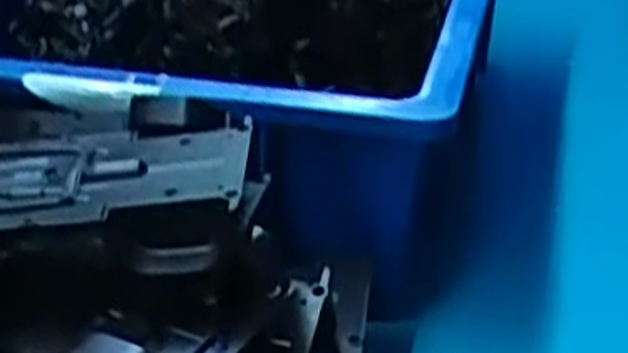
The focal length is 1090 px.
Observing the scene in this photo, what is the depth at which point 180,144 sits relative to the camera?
39.8cm

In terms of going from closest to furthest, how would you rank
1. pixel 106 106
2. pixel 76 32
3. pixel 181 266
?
pixel 181 266, pixel 106 106, pixel 76 32

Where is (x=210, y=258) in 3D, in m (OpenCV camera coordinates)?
(-0.034, 0.027, 0.357)

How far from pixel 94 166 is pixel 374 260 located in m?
0.18

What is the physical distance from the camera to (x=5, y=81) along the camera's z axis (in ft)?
1.57

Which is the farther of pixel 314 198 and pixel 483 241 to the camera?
pixel 483 241

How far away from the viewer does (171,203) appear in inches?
14.12

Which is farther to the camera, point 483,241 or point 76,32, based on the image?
point 483,241

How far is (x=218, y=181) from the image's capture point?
36.9 cm

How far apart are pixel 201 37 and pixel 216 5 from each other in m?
0.03

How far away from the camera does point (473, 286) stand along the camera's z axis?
925 mm

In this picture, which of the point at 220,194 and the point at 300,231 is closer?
the point at 220,194

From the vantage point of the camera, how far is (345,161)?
471 millimetres

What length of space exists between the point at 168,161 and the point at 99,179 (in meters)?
0.03

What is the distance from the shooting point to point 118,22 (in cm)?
64.6

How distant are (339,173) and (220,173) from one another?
111 millimetres

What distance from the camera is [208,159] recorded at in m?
0.39

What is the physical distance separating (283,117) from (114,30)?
209 millimetres

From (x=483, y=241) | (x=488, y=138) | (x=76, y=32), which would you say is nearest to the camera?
(x=76, y=32)

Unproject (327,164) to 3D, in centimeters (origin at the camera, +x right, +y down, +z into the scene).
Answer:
(0.6, -0.5, 47.3)

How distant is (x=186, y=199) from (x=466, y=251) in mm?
540

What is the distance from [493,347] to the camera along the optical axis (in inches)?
41.28

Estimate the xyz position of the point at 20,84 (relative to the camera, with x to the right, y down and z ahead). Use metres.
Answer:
(-0.131, -0.042, 0.477)
